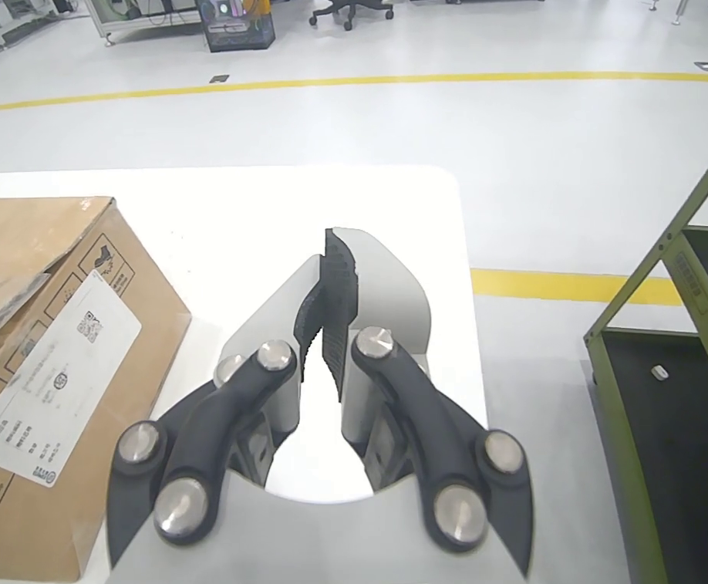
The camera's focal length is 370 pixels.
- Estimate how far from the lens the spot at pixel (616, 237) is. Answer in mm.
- I'd say 1163mm.
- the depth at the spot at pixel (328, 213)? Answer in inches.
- Maybe 17.0in.
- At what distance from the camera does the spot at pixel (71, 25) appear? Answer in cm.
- Maybe 308.2cm.
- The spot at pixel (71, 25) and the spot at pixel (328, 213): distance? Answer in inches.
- Looks like 180.7in.
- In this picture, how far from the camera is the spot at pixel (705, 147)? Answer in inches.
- About 55.3in.
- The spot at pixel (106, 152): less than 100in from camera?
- Yes.
